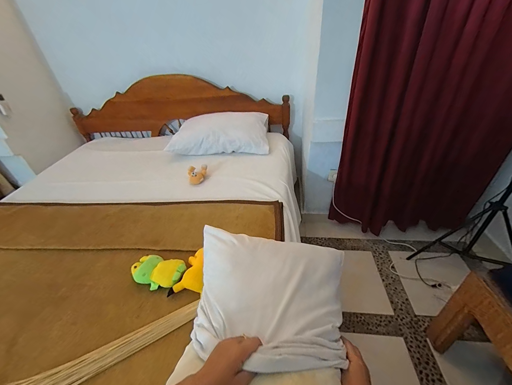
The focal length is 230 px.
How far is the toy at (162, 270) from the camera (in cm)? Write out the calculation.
Edges: (130, 268), (181, 277)
Real size ≈ 17.6 cm
Size in the image = √((181 - 130)² + (277 - 268)²) = 52 px
Depth = focal length × real size / size in the image = 230 × 17.6 / 52 = 77.8 cm
